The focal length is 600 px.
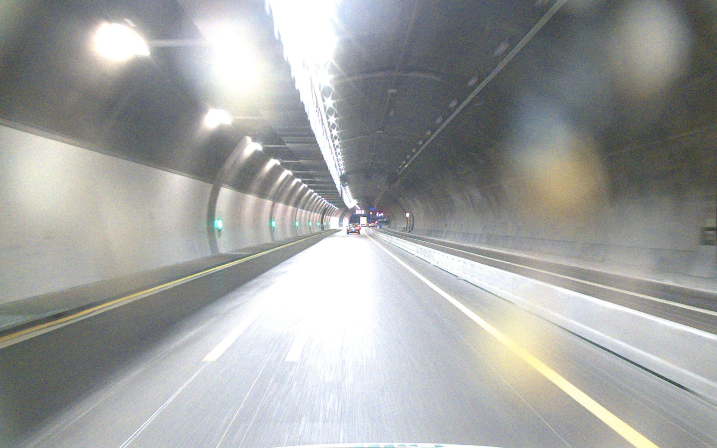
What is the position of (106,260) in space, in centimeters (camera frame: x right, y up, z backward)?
(-653, -98, -1531)

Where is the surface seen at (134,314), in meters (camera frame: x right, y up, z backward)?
(-3.99, -1.56, -10.45)

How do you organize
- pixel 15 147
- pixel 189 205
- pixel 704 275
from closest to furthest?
pixel 15 147
pixel 704 275
pixel 189 205

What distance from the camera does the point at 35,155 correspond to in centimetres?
1162

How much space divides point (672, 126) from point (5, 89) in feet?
56.9

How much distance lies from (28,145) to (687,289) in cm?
1520

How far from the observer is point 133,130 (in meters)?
15.5

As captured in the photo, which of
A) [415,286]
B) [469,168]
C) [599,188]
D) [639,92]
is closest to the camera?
[415,286]

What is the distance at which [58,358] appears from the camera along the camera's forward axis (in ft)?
23.1

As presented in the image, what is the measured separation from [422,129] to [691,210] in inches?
954

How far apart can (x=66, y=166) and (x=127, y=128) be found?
2.50 meters

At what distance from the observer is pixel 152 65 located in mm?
14093

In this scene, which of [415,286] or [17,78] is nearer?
[17,78]

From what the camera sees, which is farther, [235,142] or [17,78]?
[235,142]

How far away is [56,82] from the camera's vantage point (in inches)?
443

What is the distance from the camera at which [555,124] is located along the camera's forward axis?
25478 mm

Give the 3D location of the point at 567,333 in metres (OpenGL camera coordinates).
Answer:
(2.90, -1.54, -8.60)

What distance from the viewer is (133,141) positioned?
631 inches

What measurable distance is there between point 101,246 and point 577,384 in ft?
41.6

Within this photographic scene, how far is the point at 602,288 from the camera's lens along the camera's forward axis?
49.5ft

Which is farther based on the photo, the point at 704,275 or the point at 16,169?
the point at 704,275

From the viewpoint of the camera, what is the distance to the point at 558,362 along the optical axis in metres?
6.86

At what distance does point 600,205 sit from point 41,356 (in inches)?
913
